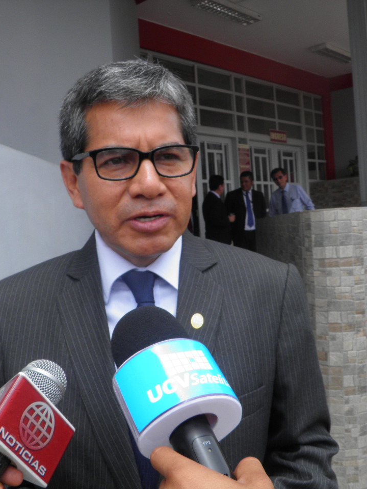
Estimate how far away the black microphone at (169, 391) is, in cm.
51.3
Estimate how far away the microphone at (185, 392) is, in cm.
51.3
